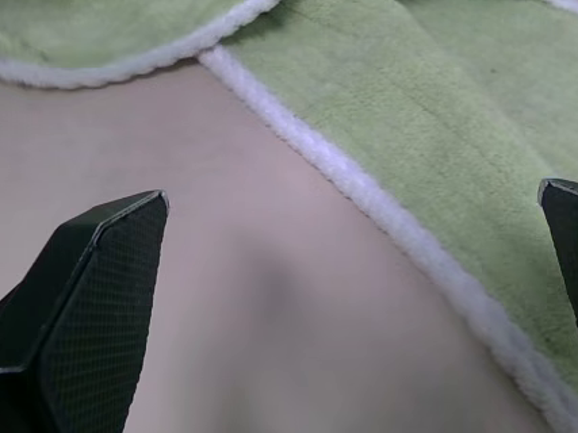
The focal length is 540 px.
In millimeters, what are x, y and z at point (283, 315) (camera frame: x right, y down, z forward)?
(-1, 26, 141)

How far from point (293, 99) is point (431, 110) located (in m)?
0.050

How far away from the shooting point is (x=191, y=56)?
0.693ft

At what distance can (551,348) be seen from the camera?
13.5 centimetres

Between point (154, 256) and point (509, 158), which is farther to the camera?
point (509, 158)

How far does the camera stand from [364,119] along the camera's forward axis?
186 mm

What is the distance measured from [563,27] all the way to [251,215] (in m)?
0.189

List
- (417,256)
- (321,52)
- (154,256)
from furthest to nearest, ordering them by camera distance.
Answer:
(321,52), (417,256), (154,256)

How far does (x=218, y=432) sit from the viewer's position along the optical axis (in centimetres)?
12.2

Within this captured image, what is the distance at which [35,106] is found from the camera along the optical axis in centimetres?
19.2

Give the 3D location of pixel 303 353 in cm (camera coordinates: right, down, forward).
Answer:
(0.4, 3.4, 13.5)

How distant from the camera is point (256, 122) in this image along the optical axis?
19.2 centimetres

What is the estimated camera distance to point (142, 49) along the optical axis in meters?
0.212

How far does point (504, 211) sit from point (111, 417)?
0.127 m

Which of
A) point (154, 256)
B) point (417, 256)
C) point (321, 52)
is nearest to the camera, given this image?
point (154, 256)

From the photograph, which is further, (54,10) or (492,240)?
(54,10)

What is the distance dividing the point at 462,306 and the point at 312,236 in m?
0.046

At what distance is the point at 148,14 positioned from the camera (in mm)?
227

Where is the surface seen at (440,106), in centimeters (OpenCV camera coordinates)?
(5.3, -3.8, 18.3)

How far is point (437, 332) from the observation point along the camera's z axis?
140 millimetres

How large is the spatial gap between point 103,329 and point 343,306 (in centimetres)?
8.2

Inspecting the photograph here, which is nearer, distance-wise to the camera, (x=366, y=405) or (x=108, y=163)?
(x=366, y=405)

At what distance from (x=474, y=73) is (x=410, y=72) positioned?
0.040 m
